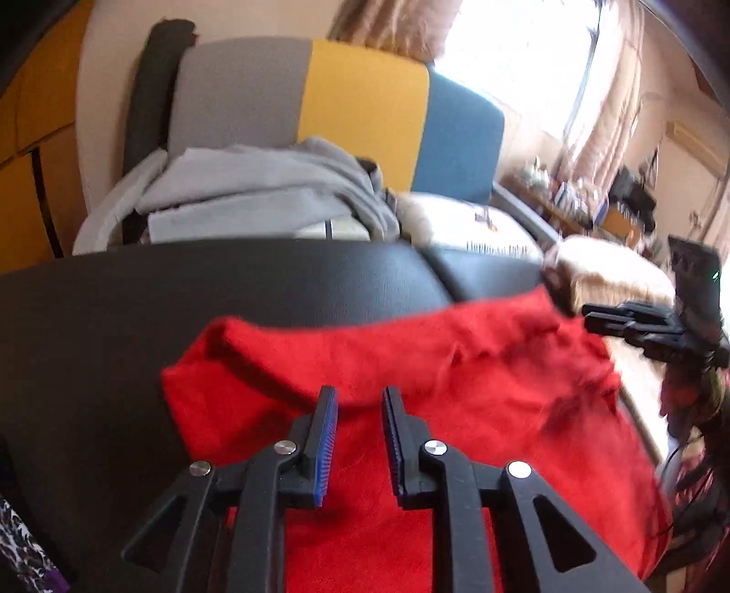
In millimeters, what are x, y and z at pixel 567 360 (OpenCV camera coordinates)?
(211, 44, 227)

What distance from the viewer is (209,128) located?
0.55m

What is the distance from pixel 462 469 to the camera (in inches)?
2.59

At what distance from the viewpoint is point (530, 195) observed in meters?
1.11

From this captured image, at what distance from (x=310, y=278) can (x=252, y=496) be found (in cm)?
23.8

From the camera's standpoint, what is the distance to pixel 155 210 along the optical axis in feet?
1.37

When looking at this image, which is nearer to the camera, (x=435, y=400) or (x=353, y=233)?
(x=435, y=400)

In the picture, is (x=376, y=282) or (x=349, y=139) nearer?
(x=376, y=282)

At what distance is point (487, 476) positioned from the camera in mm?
68

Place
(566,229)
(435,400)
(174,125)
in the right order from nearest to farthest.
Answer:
(435,400)
(174,125)
(566,229)

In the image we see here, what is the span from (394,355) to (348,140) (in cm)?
72.4

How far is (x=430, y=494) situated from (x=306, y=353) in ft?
0.40

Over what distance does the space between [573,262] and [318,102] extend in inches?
27.94

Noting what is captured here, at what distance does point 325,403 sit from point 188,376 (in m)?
0.10

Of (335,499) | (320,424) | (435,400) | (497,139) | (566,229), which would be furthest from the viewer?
(566,229)

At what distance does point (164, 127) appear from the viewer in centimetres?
51.5

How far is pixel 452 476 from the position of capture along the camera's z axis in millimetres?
63

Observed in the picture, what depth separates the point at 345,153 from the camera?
0.64 m

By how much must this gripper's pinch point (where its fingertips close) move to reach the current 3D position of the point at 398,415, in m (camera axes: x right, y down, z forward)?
(0.014, 0.001, -0.034)

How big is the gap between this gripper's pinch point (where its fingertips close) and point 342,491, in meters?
0.06

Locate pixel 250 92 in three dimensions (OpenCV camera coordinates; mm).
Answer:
(-288, -591, 523)

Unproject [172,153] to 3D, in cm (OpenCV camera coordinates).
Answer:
(-51.4, -44.9, 54.8)

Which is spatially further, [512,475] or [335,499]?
[335,499]

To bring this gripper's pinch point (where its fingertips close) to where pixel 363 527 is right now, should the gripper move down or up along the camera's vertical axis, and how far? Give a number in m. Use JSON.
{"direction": "down", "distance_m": 0.073}

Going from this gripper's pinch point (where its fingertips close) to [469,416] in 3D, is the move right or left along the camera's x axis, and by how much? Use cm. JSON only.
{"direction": "right", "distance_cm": 7.3}

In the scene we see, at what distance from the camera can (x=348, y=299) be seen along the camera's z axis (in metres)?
0.27

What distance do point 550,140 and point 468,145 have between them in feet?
2.94
